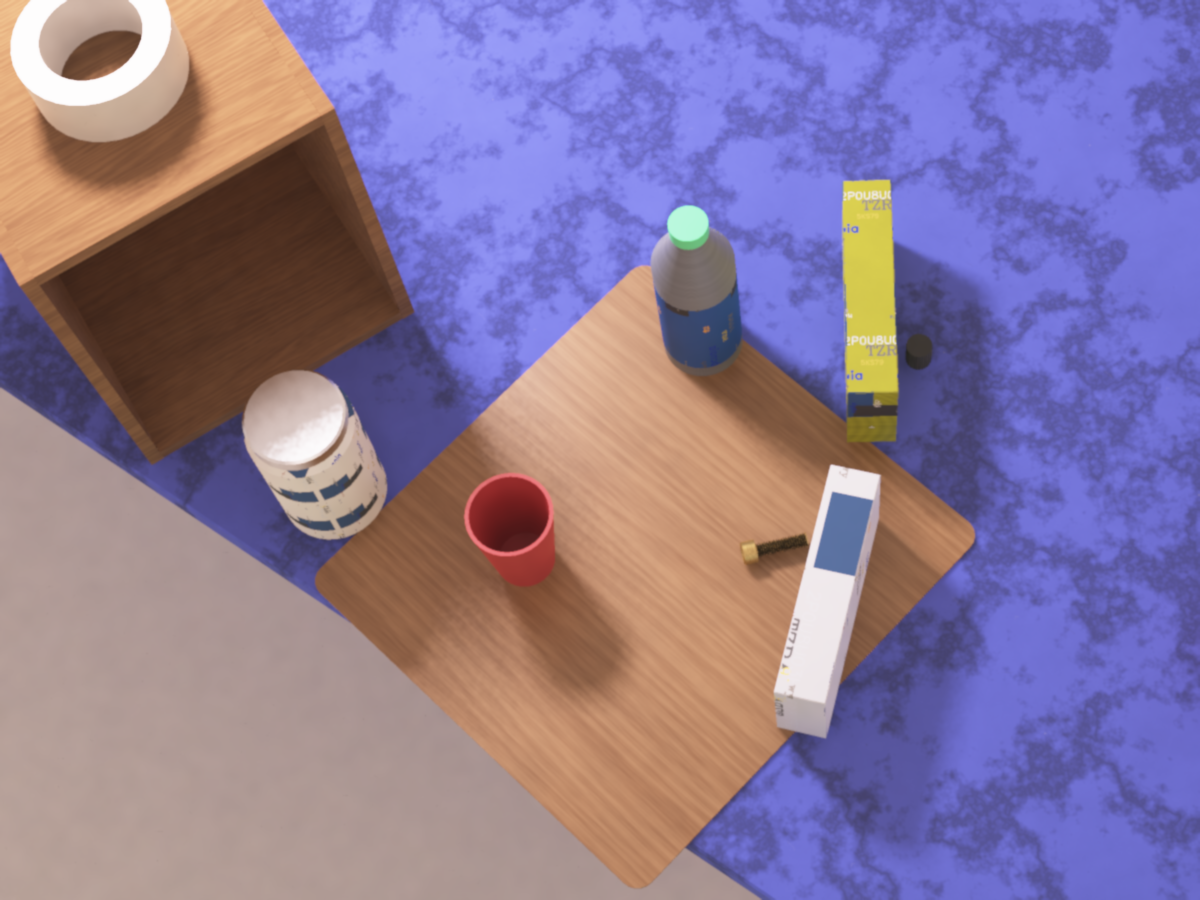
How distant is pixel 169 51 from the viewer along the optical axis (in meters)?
1.508

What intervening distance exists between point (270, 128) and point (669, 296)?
1.081 feet

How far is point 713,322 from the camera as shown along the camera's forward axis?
5.490 feet

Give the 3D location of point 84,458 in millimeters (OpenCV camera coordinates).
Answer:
(-679, 11, 2829)

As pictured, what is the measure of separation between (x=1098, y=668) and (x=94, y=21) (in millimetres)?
886

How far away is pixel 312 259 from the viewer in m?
1.828

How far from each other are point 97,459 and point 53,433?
7.6 cm

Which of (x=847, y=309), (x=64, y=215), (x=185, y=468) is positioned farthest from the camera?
(x=185, y=468)

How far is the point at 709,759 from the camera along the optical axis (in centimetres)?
162.5

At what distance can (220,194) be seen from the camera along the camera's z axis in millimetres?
1863

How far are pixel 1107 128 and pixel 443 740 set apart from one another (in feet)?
3.926

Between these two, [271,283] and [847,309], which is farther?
[271,283]

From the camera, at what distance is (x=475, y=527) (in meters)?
1.640

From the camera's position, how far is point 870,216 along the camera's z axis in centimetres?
169.3

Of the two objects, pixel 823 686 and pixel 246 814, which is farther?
pixel 246 814

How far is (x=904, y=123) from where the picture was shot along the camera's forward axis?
1.835 m

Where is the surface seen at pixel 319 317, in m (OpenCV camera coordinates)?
(-0.236, -0.111, 1.804)
